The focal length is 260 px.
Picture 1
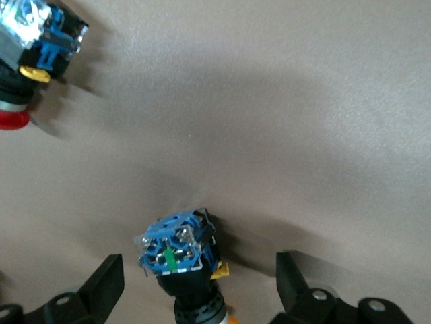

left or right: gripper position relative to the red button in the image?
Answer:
Right.
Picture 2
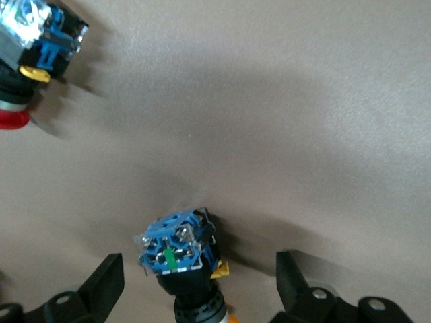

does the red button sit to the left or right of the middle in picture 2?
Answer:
Left.
